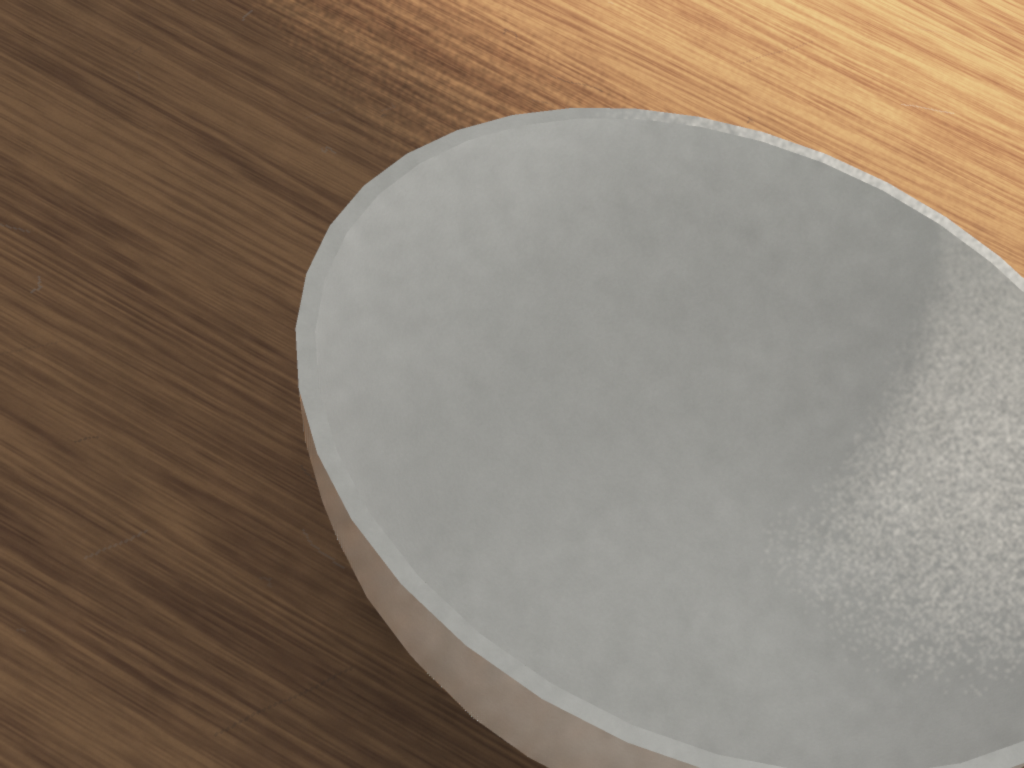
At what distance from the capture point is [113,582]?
31.0 centimetres

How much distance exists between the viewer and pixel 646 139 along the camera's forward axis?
0.347 m

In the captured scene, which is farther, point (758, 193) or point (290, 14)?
point (290, 14)

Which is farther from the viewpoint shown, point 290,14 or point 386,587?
point 290,14

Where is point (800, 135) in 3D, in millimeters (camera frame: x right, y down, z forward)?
(69, -59, 448)

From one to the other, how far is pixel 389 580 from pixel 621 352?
111 mm

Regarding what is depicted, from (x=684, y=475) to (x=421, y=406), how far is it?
55mm

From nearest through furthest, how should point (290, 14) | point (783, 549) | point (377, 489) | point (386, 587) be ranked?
point (386, 587) → point (377, 489) → point (783, 549) → point (290, 14)

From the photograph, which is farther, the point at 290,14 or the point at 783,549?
the point at 290,14

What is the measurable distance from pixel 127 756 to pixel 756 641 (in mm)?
111

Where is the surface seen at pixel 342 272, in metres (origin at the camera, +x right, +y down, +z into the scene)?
(-0.027, -0.018, 0.304)

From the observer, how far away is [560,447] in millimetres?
350

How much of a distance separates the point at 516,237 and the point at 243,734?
105mm

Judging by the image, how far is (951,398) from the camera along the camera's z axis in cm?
34.7

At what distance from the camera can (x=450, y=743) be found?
305mm

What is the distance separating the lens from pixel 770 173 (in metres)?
0.352

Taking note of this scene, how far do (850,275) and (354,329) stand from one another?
0.328ft

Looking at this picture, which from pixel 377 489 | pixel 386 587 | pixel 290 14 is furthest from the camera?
pixel 290 14

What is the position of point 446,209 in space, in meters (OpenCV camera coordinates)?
(-0.012, -0.031, 0.331)

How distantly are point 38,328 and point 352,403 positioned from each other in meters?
0.070

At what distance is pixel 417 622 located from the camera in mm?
260

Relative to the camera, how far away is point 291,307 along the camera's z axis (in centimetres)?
36.5

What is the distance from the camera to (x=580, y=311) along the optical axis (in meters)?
0.355
